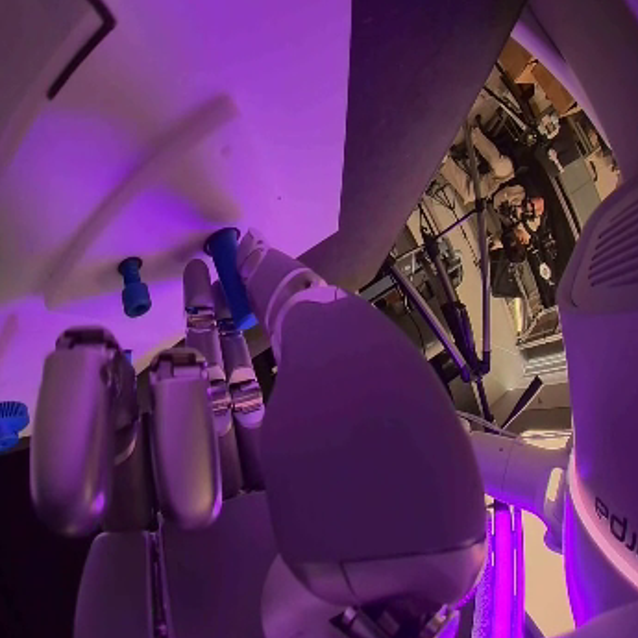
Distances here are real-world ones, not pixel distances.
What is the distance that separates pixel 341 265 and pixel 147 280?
272 mm

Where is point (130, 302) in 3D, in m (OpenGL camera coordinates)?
(-0.082, 0.007, -0.089)

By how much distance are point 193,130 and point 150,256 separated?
0.186 feet

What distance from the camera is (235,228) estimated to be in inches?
5.10

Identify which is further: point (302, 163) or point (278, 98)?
point (302, 163)

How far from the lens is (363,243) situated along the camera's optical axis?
1.064ft

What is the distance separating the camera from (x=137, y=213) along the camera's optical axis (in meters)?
0.079

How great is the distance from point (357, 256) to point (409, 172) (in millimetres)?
152

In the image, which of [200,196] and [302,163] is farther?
[302,163]

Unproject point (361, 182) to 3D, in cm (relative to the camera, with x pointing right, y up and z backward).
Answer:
(3.5, 8.6, -18.6)

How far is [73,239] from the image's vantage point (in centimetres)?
6.5

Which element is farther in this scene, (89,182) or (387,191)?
(387,191)

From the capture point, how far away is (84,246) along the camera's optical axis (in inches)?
2.75

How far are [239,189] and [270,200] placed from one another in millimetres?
28

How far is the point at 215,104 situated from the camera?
6.9cm

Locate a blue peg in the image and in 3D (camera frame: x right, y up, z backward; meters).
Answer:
[232,280], at (-0.043, 0.016, -0.118)

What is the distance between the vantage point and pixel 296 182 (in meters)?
0.137

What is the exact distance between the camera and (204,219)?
0.108m
